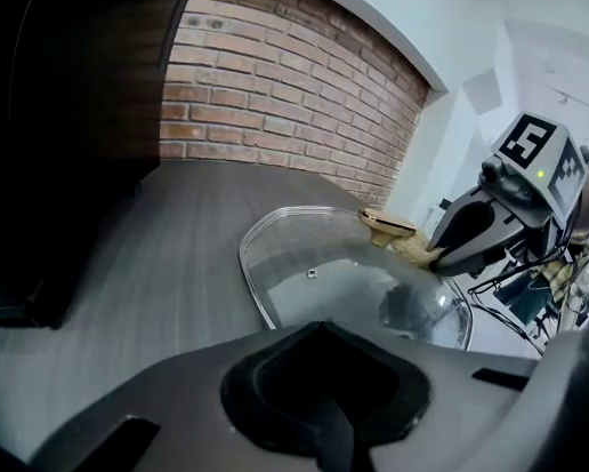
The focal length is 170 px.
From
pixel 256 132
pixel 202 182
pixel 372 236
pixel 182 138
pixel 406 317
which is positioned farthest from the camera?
pixel 256 132

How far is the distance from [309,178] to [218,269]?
1.642ft

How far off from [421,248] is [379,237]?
0.166 feet

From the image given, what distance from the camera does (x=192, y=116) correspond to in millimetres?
442

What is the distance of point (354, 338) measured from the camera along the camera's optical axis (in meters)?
0.079

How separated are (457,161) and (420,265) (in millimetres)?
1210

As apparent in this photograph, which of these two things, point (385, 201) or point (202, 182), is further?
point (385, 201)

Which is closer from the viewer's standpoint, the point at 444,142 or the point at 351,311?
the point at 351,311

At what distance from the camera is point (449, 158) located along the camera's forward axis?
72.9cm

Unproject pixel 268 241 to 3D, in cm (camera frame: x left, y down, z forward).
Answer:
(3.2, 0.7, 21.2)

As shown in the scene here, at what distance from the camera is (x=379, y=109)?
2.097ft

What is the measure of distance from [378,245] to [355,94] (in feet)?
2.414

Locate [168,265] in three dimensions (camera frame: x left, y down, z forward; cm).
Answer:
(12.1, 2.8, 14.8)

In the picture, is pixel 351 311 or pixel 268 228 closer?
pixel 351 311

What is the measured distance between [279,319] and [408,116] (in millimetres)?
1120

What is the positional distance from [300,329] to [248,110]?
0.638 metres

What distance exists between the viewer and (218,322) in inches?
4.51

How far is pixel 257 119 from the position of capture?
523 millimetres

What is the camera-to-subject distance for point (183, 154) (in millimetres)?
496

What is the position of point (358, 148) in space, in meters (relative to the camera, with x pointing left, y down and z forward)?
(-0.297, -0.423, 0.726)

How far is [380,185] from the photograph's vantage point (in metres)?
0.917

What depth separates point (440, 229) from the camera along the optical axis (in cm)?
16.0

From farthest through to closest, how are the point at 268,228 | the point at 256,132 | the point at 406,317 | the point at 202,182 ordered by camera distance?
the point at 256,132, the point at 202,182, the point at 268,228, the point at 406,317
